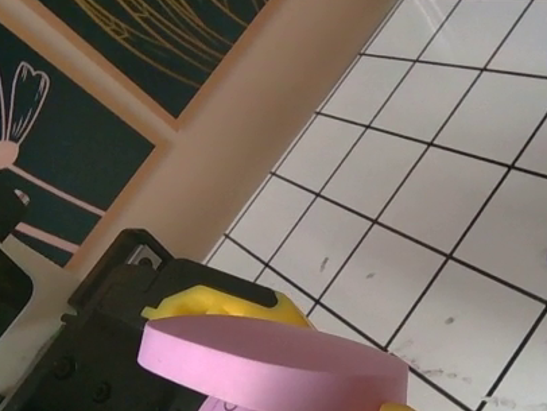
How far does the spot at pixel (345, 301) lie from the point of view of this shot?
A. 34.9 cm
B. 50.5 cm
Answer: B
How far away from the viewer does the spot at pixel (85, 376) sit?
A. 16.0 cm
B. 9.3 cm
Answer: A
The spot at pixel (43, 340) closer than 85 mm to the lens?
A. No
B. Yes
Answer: A
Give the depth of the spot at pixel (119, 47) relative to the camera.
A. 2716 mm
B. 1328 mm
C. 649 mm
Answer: C
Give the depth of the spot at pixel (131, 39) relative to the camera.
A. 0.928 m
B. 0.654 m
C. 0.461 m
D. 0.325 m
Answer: B
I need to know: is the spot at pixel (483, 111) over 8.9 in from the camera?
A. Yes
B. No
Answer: A
